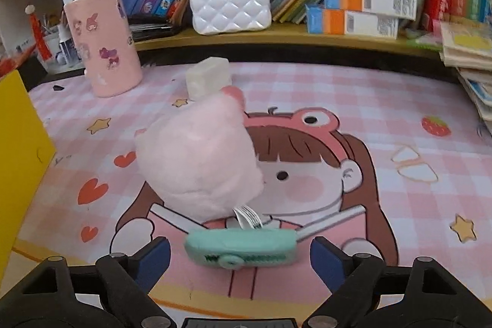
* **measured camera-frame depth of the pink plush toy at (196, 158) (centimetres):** 15.6
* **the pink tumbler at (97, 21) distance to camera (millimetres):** 307
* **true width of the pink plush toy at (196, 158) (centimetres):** 7.0
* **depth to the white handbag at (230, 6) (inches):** 14.8
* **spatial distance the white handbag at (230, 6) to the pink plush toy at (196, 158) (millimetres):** 329
